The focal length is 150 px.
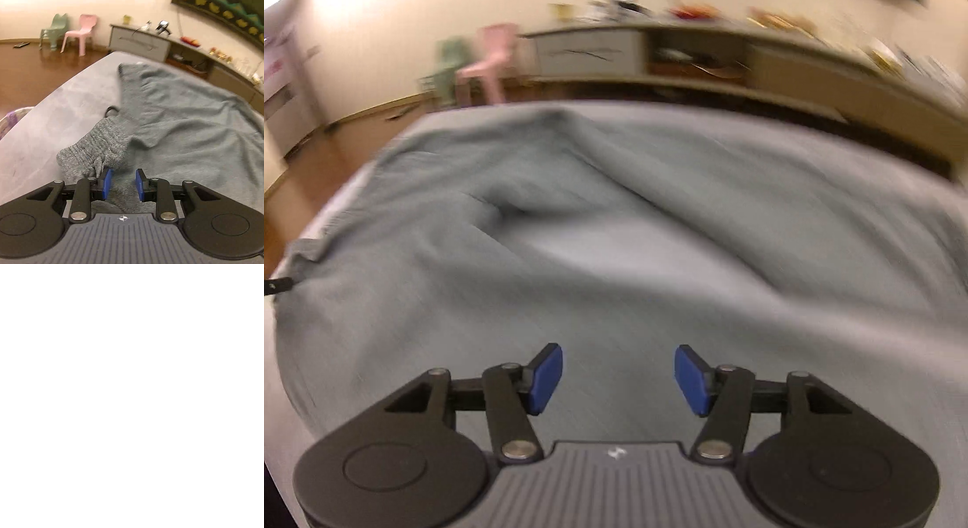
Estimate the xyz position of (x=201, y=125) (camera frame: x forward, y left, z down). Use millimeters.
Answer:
(245, -119, -12)

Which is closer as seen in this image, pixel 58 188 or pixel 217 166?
pixel 58 188

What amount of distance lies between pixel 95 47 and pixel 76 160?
6.834 feet

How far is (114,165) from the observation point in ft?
0.52

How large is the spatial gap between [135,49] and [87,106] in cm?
141.3

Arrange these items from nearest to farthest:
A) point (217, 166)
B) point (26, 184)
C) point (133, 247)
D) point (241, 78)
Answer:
point (133, 247) → point (26, 184) → point (217, 166) → point (241, 78)

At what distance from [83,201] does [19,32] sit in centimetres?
325.8

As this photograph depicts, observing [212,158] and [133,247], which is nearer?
[133,247]

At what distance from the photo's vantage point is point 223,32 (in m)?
1.24

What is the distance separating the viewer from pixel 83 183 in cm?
9.0

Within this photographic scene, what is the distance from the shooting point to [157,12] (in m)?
1.34

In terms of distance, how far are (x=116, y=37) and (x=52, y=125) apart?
151.4 cm

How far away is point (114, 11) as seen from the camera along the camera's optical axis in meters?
1.44

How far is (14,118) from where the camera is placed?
0.42m

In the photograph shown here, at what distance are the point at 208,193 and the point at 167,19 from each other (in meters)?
1.90

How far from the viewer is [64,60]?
148.3 cm

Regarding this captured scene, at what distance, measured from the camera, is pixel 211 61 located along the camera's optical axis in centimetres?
136.5

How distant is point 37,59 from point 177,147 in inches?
77.17

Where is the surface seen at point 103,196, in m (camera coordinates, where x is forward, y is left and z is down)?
(0.090, 0.018, 0.041)

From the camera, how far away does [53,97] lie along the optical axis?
10.48 inches

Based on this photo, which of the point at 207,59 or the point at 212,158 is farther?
the point at 207,59

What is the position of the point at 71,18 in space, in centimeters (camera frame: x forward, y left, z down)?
(157.9, 82.3, -161.2)

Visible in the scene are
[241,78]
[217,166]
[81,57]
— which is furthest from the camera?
[81,57]
